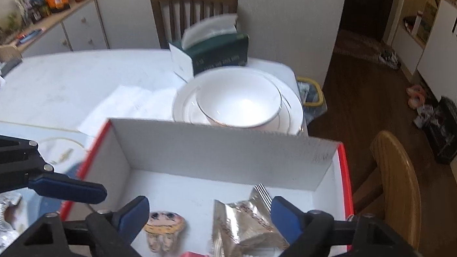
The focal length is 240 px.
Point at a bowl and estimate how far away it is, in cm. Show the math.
Position in the image: (242, 98)
Edges: (196, 98), (281, 98)
Apparent size = 281 − 196 = 85 px
Physical size ≈ 11.6 cm
Distance from the camera = focal length × physical size / apparent size = 240 × 11.6 / 85 = 32.8 cm
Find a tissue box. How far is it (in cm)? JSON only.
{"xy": [224, 49], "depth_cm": 45.3}
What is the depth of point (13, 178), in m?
0.11
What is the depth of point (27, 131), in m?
0.42
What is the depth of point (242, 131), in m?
0.26
